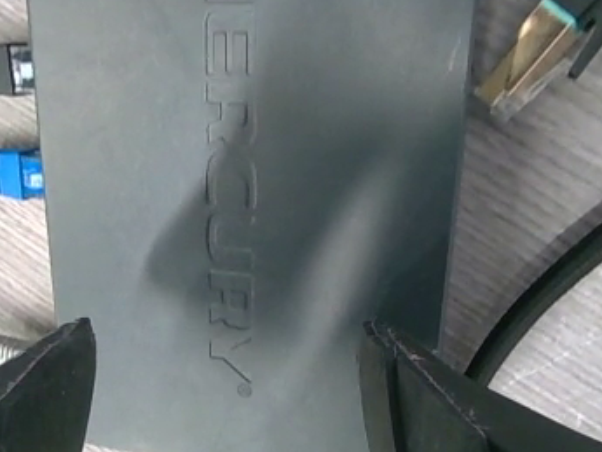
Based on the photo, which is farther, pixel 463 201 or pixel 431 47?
pixel 463 201

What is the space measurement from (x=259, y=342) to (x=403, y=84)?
0.222ft

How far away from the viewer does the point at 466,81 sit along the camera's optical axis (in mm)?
138

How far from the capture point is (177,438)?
0.176 metres

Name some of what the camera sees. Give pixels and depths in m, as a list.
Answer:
- flat black switch (255, 156): 0.151 m
- switch port (37, 70): 0.159 m

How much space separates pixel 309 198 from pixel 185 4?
0.049 meters

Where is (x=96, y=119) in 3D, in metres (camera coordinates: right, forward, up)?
(-0.048, 0.158, 0.025)

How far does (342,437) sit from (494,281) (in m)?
0.053

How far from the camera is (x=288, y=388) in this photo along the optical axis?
0.539 feet

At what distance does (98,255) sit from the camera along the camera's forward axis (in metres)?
0.168

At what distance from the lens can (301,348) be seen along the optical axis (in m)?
0.161

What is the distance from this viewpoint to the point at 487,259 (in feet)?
0.561

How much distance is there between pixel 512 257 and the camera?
170 millimetres

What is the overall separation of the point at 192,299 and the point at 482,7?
94 mm

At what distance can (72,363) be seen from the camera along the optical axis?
12.8cm

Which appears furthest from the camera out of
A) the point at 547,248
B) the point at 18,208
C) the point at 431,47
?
the point at 18,208

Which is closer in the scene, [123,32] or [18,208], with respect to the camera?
[123,32]

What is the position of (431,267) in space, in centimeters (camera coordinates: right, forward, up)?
(2.8, 15.0, -0.9)
